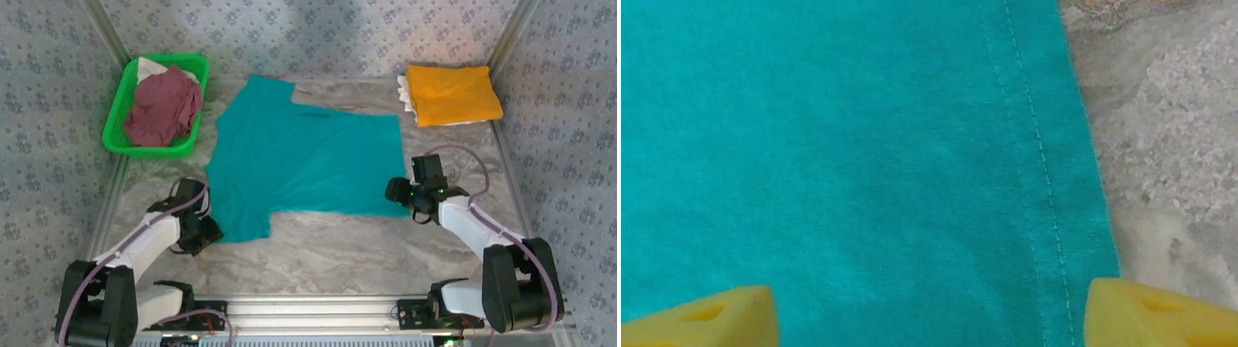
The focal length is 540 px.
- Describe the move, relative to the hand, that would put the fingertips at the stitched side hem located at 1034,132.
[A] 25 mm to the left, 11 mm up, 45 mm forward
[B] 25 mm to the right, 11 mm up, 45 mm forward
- B
